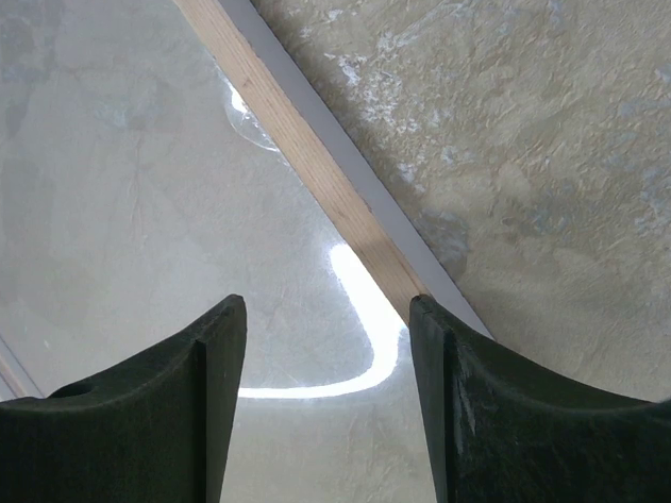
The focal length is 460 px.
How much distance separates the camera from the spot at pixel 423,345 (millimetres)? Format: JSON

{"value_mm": 127}

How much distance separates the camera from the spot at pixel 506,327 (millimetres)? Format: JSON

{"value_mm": 163}

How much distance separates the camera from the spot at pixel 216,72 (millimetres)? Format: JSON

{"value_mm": 183}

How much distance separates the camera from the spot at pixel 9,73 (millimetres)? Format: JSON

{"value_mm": 238}

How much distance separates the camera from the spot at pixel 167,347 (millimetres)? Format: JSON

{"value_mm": 100}

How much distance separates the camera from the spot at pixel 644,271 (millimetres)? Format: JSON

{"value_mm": 138}

